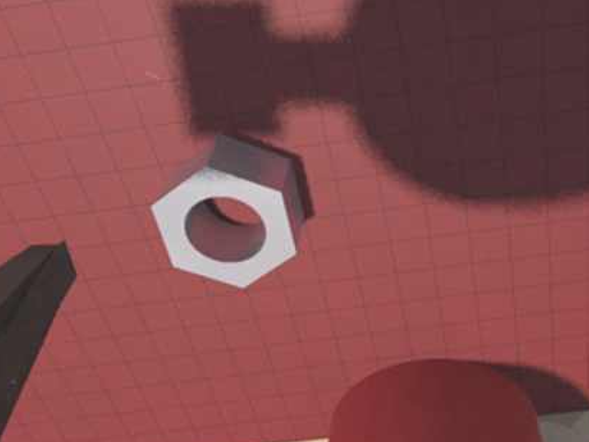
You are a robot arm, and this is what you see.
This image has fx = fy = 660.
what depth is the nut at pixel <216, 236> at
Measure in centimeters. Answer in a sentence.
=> The camera depth at the nut at pixel <216, 236> is 21.9 cm.
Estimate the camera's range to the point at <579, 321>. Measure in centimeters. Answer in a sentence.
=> By my estimate, the point at <579, 321> is 23.3 cm from the camera.
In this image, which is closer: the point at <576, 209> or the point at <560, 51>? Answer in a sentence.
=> Of the point at <576, 209> and the point at <560, 51>, the shallower in depth is the point at <560, 51>.
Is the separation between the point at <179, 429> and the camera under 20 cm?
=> No
